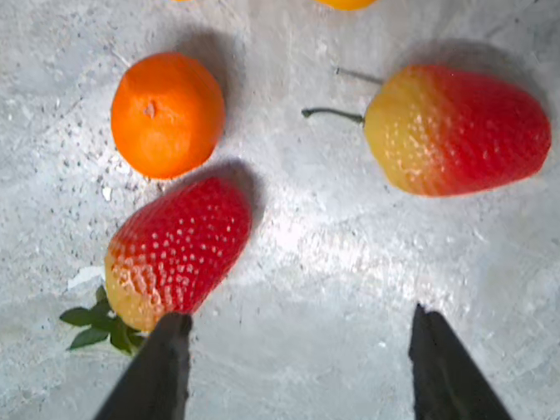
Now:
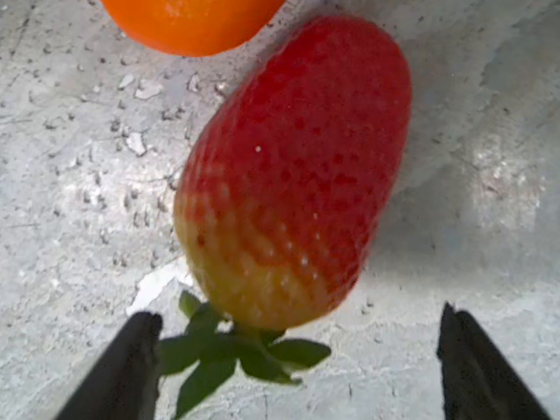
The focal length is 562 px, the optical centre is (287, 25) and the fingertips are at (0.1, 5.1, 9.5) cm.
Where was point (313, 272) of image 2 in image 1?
[157, 308]
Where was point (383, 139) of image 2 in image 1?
[222, 257]
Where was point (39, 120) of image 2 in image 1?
[61, 158]
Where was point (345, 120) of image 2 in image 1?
[203, 240]
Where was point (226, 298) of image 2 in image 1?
[116, 302]
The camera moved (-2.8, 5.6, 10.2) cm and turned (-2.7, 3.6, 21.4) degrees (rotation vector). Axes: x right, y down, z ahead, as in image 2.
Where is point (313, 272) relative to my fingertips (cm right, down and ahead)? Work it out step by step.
Same point in image 1: (157, 308)
Lens distortion: small, but non-square pixels can throw off triangulation
Depth by eye ≈ 10.2 cm
Right of the camera ≈ 0.5 cm
Down from the camera ≈ 4.2 cm
From the fingertips = (right, down, depth) − fingertips = (0.5, 4.2, 10.2) − (0.1, 5.1, 9.5) = (0.4, -0.9, 0.7) cm
Would the fingertips close on that exact spot? maybe
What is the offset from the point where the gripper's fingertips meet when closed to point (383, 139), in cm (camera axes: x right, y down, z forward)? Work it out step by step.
Same point in image 1: (222, 257)
Lens distortion: small, but non-square pixels can throw off triangulation
Depth by eye ≈ 11.3 cm
Right of the camera ≈ 1.9 cm
Down from the camera ≈ 2.1 cm
From the fingertips = (right, down, depth) − fingertips = (1.9, 2.1, 11.3) − (0.1, 5.1, 9.5) = (1.8, -3.0, 1.8) cm
Would the fingertips close on that exact spot? no
